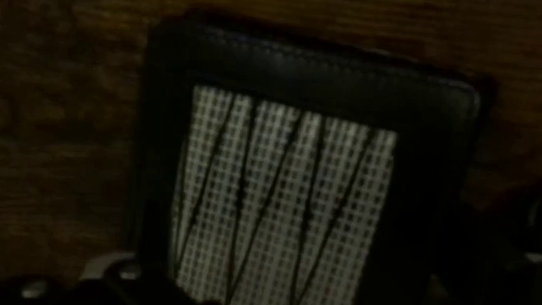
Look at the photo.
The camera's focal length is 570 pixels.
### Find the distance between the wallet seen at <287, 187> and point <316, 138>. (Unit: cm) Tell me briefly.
Between the wallet seen at <287, 187> and point <316, 138>, the distance is 1.6 cm.

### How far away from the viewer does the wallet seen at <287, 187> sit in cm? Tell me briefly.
The estimated depth of the wallet seen at <287, 187> from the camera is 16.3 cm.

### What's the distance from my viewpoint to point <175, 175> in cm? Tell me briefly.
Point <175, 175> has a depth from the camera of 16.9 cm.

